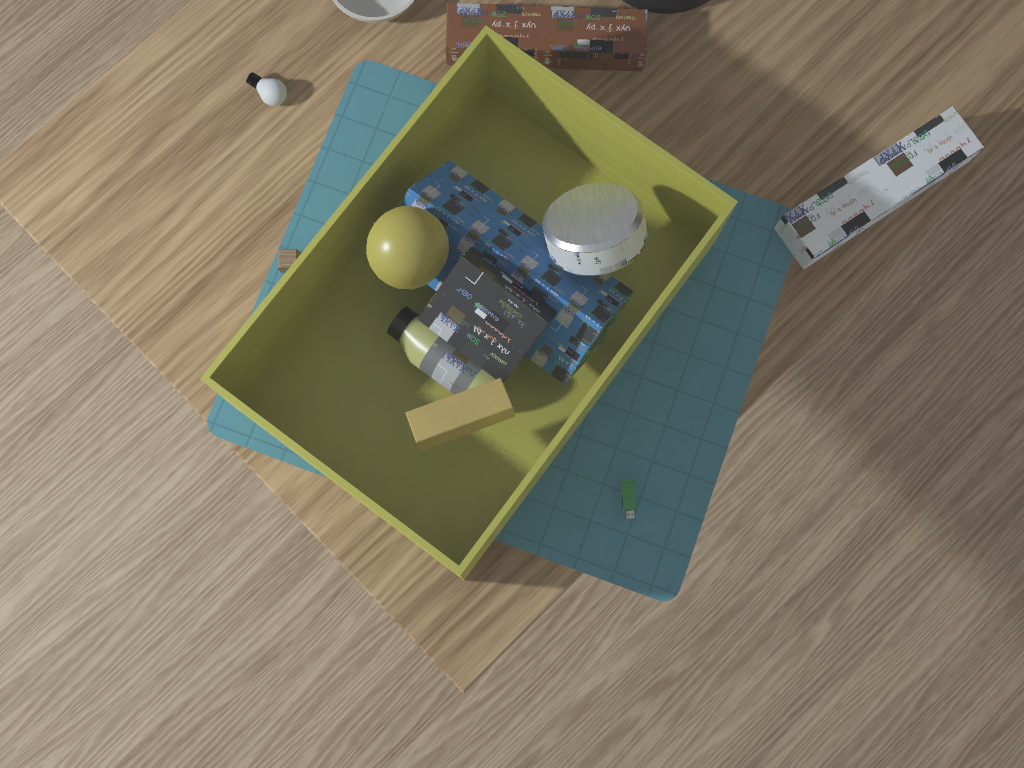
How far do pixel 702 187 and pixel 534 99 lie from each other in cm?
18.1

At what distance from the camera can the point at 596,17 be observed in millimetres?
1144

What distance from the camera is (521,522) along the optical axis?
1095 mm

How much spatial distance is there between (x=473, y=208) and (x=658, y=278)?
0.622 feet

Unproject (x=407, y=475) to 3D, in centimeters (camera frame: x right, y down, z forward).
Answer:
(-9.2, 8.1, 109.8)

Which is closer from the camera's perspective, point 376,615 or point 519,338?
point 519,338

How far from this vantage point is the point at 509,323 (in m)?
1.017

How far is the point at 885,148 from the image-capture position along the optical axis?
3.824 ft

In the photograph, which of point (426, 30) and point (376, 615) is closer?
point (426, 30)

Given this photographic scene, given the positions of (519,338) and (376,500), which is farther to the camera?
(376,500)

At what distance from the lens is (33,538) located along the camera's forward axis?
1.857 m

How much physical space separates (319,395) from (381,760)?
87.7 cm

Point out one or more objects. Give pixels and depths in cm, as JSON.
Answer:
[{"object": "block", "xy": [460, 414], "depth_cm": 101.6}, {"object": "bulb", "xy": [268, 89], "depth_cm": 114.2}]

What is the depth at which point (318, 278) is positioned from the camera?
1.079 meters

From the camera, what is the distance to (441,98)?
1.057m

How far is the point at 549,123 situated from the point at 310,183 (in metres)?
0.227

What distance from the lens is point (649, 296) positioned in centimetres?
113.2

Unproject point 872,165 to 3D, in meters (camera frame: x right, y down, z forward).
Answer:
(0.324, -0.197, 1.120)
